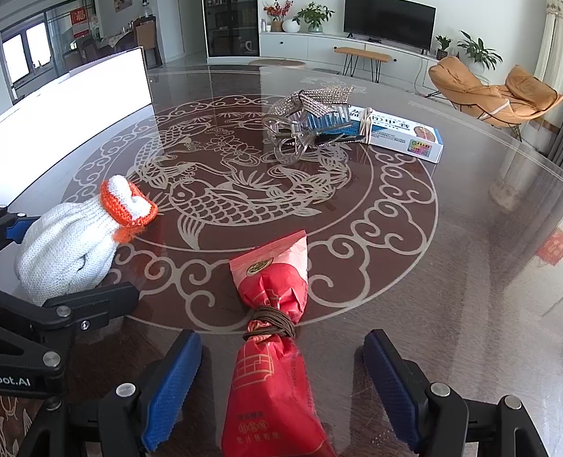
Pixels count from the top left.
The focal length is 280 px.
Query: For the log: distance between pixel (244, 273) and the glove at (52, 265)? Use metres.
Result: 0.103 m.
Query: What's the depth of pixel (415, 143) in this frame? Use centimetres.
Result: 24.6 cm.
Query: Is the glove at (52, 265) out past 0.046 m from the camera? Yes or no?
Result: Yes.
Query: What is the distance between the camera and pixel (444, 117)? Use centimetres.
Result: 37.0 cm.
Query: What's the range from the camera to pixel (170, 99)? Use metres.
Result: 0.387 m.
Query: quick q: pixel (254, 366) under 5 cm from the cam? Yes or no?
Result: No.
